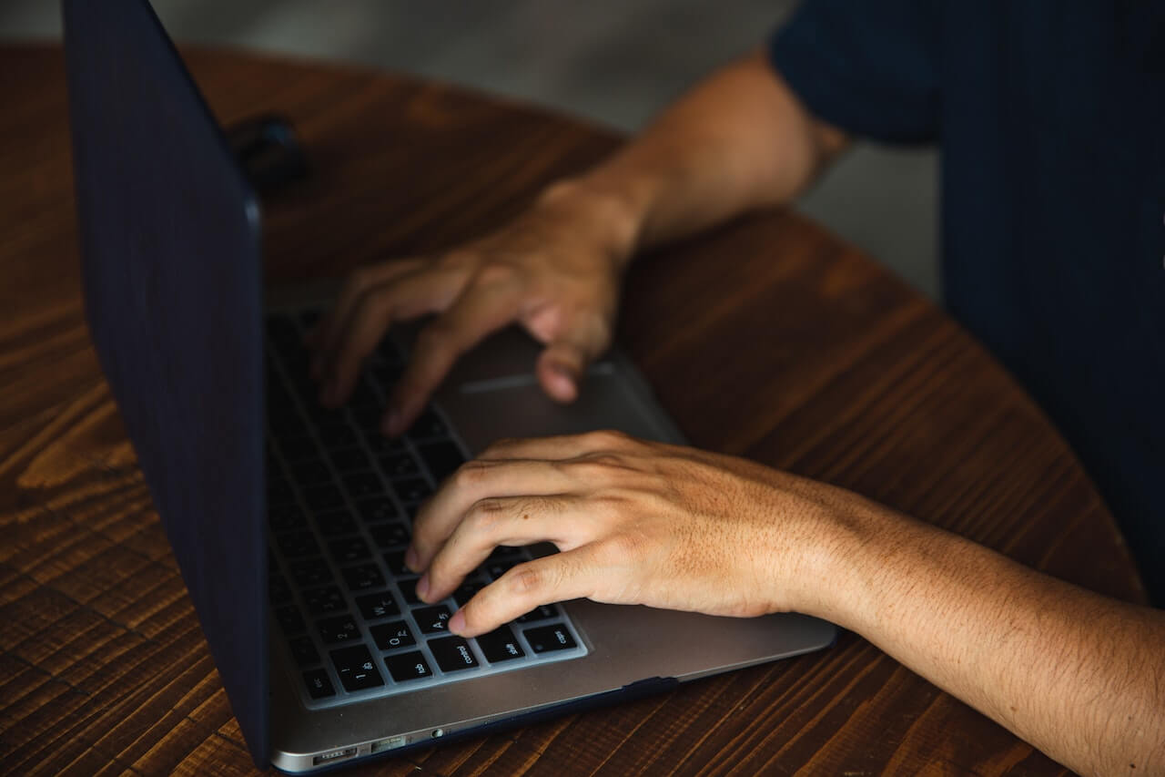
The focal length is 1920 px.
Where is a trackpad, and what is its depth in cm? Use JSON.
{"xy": [544, 414], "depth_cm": 86.4}
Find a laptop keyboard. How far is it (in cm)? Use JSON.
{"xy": [369, 539], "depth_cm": 77.1}
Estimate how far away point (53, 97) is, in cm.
103.4
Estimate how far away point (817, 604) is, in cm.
75.1
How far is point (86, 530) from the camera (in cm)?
78.0
